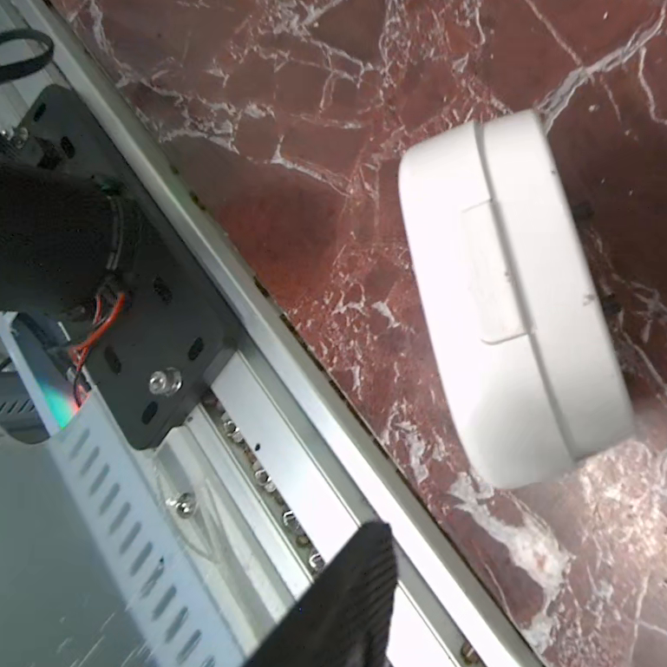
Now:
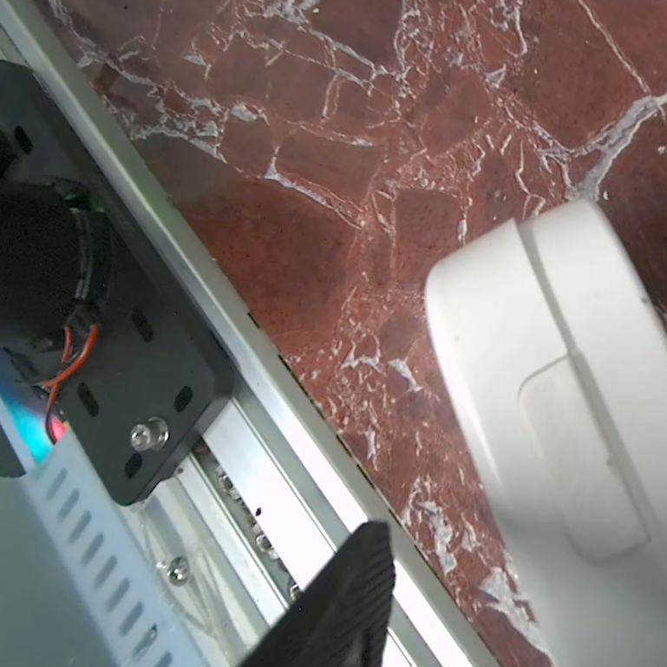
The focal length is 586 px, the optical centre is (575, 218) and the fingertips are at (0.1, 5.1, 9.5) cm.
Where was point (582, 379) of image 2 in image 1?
[496, 217]
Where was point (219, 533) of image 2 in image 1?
[223, 471]
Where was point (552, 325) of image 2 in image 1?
[483, 183]
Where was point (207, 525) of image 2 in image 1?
[213, 464]
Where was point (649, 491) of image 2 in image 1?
[532, 300]
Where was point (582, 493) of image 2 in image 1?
[484, 294]
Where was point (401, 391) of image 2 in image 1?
[382, 329]
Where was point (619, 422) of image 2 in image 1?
[517, 249]
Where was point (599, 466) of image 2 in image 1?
[498, 276]
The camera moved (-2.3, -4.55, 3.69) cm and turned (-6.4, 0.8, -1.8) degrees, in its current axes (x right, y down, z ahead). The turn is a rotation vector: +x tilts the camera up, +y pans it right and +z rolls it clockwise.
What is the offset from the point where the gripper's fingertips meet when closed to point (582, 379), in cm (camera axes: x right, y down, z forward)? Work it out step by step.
Same point in image 1: (496, 217)
Lens distortion: small
With the camera's turn undone = (496, 217) rotated by (6.4, -0.8, 1.8) degrees = (488, 149)
Disparity in y = 149 − 379 = -230 px
Pixels from centre = 149 − 218 = -69 px
Depth = (focal length × move down − pixels from centre × move ahead) ÷ disparity = (586 × (-4.55) − (-69) × 3.69) ÷ (-230) = (-2666.3 − (-254.61)) ÷ (-230) = -2411.69 ÷ (-230) = 10.5 cm
Right of the camera ≈ 0.1 cm
Down from the camera ≈ 2.7 cm
Offset = (right, down, depth) − fingertips = (0.1, 2.7, 10.5) − (0.1, 5.1, 9.5) = (0.0, -2.4, 1.0) cm
Between the fingers? no
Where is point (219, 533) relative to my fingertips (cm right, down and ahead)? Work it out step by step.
Same point in image 1: (223, 471)
Lens distortion: small
With the camera's turn undone = (223, 471) rotated by (6.4, -0.8, 1.8) degrees = (219, 388)
Disparity in y = 388 − 533 = -145 px
Pixels from centre = 388 − 218 = 170 px
Depth = (focal length × move down − pixels from centre × move ahead) ÷ disparity = (586 × (-4.55) − 170 × 3.69) ÷ (-145) = (-2666.3 − 627.3) ÷ (-145) = -3293.6 ÷ (-145) = 22.7 cm
Right of the camera ≈ -13.8 cm
Down from the camera ≈ 11.4 cm
Offset = (right, down, depth) − fingertips = (-13.8, 11.4, 22.7) − (0.1, 5.1, 9.5) = (-13.9, 6.3, 13.2) cm
Between the fingers? no
